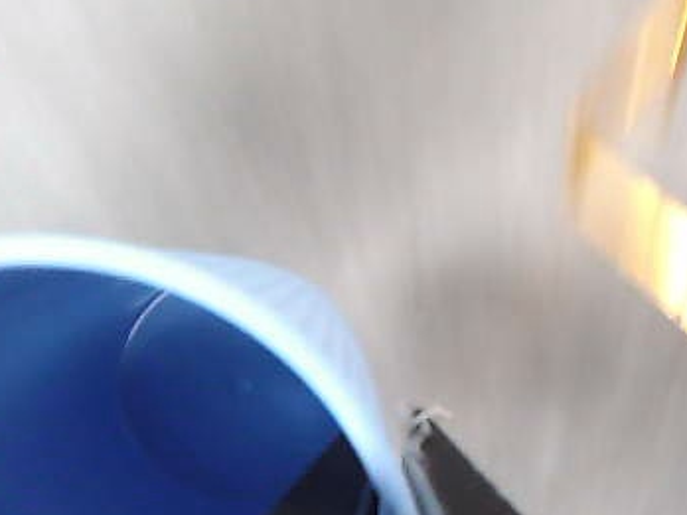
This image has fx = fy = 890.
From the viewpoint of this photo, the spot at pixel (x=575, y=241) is 0.263 m away.
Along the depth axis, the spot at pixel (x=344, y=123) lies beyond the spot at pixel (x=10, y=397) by 0.128 m.
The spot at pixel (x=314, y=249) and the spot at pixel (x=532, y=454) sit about 0.094 m from each other.
